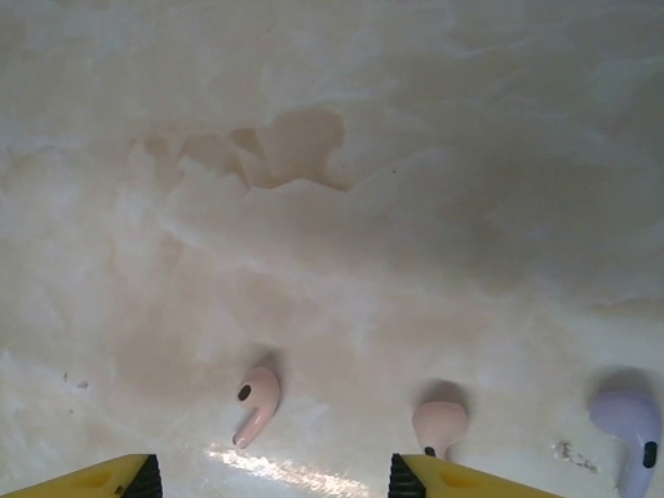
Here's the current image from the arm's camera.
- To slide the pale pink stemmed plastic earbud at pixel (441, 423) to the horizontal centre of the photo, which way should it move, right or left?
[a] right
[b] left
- b
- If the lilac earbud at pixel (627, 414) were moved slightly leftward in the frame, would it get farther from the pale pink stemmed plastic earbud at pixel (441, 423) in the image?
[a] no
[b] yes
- a
